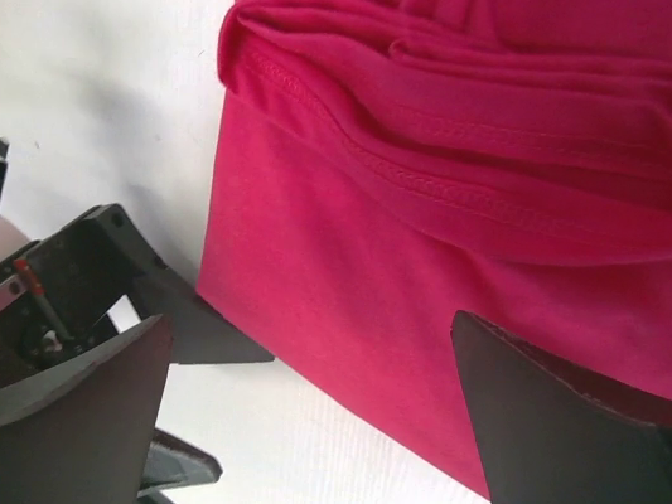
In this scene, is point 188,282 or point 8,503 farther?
point 188,282

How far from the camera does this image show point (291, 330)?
235 mm

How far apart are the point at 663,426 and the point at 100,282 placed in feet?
0.850

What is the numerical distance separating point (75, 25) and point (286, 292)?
200 millimetres

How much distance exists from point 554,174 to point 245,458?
0.856ft

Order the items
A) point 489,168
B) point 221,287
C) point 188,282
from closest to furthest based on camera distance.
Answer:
point 489,168
point 221,287
point 188,282

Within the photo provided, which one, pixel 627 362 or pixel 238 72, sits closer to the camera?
pixel 627 362

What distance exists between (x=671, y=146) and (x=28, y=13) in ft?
1.130

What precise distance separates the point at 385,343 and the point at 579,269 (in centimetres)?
8.1

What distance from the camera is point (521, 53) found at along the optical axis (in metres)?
0.149

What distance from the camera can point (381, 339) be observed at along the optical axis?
0.205 metres

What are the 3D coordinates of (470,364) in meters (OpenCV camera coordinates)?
(0.037, 0.031, 0.136)

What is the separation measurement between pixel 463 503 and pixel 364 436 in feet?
0.182

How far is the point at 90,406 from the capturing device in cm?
9.3

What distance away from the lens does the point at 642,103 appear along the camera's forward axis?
134 mm

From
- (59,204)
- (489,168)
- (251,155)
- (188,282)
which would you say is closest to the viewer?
(489,168)

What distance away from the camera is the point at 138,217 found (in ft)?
0.980

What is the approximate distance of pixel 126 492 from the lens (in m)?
0.110

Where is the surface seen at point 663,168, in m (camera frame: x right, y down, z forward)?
(0.090, -0.023, 0.139)

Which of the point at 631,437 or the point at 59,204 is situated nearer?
the point at 631,437

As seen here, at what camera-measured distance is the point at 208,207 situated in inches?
10.30

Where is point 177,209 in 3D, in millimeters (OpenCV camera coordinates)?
(-90, -24, 276)

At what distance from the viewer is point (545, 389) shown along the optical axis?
0.092 metres
